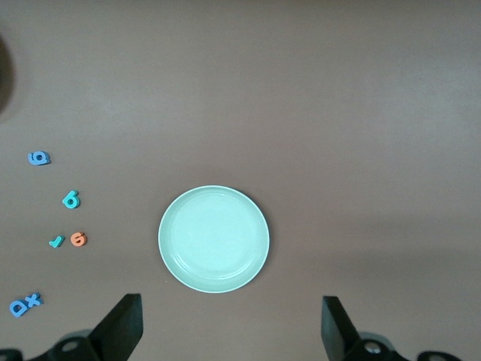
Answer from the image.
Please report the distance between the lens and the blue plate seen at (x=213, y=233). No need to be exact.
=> About 56 centimeters
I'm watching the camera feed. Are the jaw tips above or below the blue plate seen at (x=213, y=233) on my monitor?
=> Below
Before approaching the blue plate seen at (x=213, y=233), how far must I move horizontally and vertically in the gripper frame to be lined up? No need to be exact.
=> Left by 6 centimeters, down by 6 centimeters
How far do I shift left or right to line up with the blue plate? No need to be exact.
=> Left by 6 centimeters
